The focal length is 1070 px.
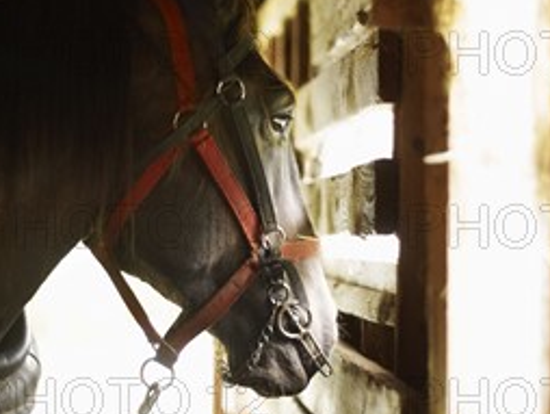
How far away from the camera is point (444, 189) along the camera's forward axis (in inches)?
58.0

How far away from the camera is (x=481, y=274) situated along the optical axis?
138cm

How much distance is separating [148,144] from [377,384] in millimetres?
579

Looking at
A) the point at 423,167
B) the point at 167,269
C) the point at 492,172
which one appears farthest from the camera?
the point at 167,269

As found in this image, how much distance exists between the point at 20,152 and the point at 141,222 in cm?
25

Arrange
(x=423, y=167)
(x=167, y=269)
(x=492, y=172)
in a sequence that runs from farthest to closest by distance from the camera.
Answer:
(x=167, y=269) → (x=423, y=167) → (x=492, y=172)

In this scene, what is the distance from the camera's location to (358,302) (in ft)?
8.17

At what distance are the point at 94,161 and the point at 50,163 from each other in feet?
0.25

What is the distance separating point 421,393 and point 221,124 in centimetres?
58

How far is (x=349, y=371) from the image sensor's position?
2.17m

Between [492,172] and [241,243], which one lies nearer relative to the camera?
[492,172]

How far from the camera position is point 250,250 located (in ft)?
6.33

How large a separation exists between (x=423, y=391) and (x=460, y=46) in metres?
0.64

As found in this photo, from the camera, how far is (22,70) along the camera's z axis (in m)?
1.83

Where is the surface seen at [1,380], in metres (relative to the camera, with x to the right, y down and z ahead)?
(-0.51, 0.32, 1.98)

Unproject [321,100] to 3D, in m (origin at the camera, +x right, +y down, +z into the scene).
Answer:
(0.13, -0.29, 2.94)

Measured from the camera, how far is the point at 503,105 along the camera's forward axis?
125cm

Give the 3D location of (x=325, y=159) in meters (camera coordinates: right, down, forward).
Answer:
(0.15, -0.14, 3.18)

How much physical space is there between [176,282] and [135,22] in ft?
1.57

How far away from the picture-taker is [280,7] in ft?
15.5

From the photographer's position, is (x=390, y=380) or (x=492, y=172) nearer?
(x=492, y=172)

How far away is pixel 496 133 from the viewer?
1.26 meters
